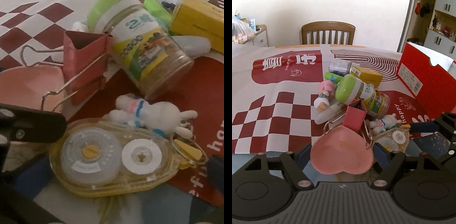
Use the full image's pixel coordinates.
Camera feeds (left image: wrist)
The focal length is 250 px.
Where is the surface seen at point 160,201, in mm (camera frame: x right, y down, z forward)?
(28, 54, 141)

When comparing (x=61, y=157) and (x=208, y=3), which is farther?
(x=208, y=3)

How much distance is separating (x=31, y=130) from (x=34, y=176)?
2.4cm

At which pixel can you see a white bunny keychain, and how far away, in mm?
(156, 114), 163 mm

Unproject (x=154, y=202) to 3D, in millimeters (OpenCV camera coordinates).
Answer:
(25, 54, 141)

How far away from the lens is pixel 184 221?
0.432ft

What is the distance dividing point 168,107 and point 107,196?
0.07 m

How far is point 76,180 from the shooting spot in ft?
0.47

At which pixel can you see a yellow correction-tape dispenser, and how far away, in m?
(109, 158), 0.149 m

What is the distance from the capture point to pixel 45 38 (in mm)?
246

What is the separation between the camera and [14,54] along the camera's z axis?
0.23 meters

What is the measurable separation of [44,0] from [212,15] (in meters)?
0.22

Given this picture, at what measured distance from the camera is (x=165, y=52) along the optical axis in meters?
0.16

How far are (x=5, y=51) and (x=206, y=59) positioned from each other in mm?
194

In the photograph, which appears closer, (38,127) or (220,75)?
(38,127)

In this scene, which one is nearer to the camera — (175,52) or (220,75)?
(175,52)

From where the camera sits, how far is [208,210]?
13.4 cm

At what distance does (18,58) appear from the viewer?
0.745 feet

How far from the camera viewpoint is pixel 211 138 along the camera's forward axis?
162 millimetres
